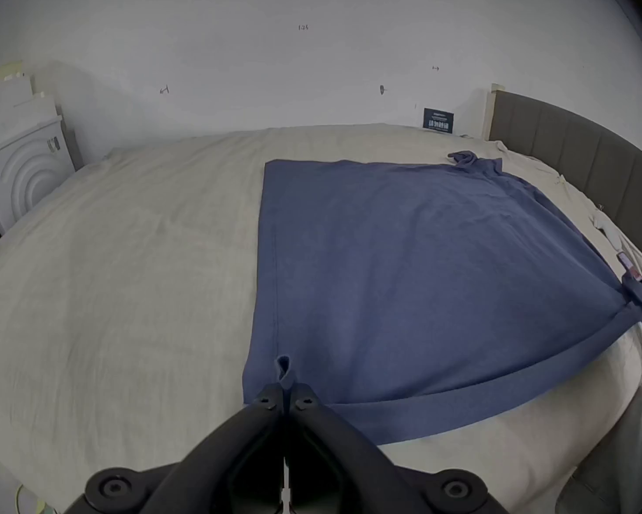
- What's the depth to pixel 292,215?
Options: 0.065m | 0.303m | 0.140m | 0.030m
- 0.303m
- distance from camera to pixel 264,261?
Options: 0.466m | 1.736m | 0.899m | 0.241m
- 0.241m
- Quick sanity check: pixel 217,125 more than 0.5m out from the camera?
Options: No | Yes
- Yes
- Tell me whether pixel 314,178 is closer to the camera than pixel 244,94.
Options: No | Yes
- Yes
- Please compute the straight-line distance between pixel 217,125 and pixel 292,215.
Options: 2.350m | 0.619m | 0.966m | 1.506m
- 0.966m
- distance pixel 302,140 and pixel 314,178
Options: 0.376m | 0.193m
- 0.376m
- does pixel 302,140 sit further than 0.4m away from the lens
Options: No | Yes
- Yes
